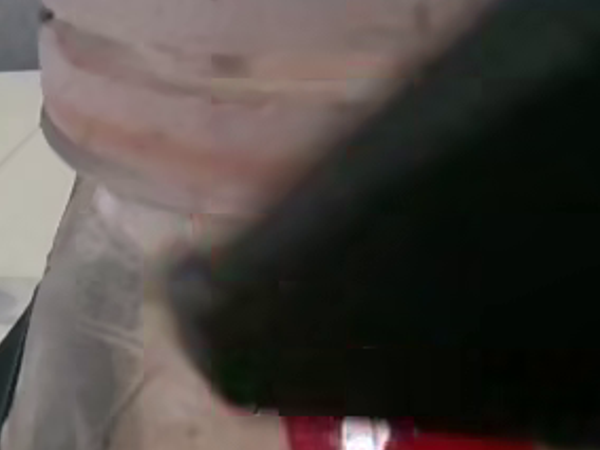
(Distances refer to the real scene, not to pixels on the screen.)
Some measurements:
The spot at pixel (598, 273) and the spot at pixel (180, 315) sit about 0.03 metres from each other.
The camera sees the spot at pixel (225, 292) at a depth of 0.07 metres.
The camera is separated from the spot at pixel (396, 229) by 0.06 metres.
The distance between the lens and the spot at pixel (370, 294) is 0.06 metres.
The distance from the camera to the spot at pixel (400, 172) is 0.06 metres.
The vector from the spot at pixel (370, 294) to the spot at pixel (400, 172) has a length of 0.01 metres.
